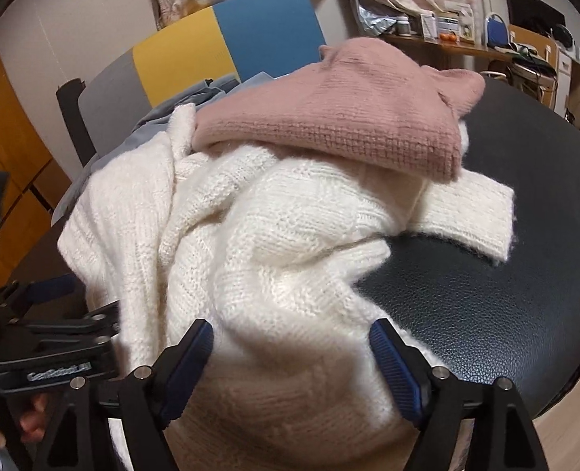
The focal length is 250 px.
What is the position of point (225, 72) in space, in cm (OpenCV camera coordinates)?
(-25.1, -64.9, 81.4)

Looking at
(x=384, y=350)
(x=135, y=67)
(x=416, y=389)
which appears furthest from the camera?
(x=135, y=67)

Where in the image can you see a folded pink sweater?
(336, 104)

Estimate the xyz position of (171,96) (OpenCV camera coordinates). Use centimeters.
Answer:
(-48.6, -58.4, 83.1)

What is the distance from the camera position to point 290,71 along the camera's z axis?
848 millimetres

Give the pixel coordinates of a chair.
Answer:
(214, 38)

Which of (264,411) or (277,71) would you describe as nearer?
(264,411)

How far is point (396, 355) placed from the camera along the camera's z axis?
0.256 feet

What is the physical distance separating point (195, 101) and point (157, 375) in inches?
37.21

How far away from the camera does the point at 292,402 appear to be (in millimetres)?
89

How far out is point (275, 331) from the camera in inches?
3.95

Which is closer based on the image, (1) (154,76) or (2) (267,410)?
(2) (267,410)

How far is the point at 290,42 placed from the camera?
2.537 ft

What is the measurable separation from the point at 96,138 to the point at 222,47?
0.72 m

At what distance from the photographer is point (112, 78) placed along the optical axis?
2.391ft

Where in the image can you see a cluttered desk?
(457, 31)

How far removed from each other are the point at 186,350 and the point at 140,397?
3.1cm

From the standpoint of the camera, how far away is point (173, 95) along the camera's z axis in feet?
2.73

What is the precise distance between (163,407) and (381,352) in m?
0.08

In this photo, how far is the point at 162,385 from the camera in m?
0.06
